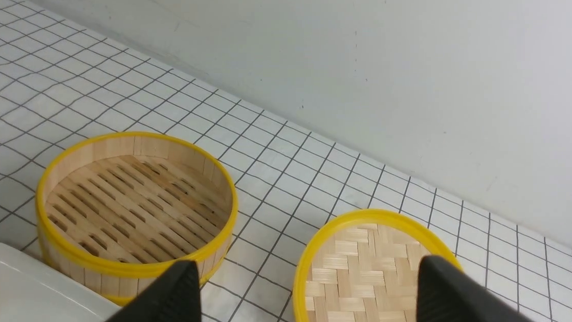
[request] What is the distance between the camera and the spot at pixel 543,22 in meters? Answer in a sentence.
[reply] The camera sees the spot at pixel 543,22 at a depth of 0.62 m.
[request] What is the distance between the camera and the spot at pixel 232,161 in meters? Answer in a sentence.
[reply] The camera sees the spot at pixel 232,161 at a depth of 0.73 m.
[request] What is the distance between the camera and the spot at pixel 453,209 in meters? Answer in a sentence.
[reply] The camera sees the spot at pixel 453,209 at a depth of 0.78 m.
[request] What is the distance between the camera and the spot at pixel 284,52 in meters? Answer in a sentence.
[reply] The camera sees the spot at pixel 284,52 at a depth of 0.80 m.
